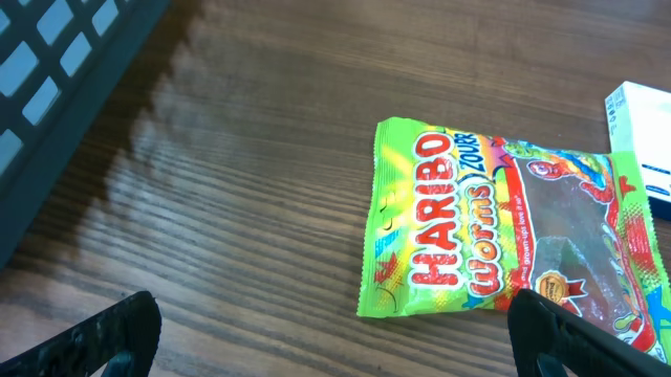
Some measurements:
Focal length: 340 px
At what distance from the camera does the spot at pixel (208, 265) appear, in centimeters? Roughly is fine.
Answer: The spot at pixel (208, 265) sits about 20 cm away.
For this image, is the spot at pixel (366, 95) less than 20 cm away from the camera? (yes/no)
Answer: no
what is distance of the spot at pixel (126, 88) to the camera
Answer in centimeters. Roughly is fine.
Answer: The depth is 25 cm.
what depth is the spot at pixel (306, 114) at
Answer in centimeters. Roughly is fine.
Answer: About 26 cm.
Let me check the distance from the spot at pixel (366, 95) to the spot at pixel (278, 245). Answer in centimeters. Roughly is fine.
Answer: It comes to 14 cm.
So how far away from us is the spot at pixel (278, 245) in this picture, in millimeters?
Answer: It's 209 mm away.
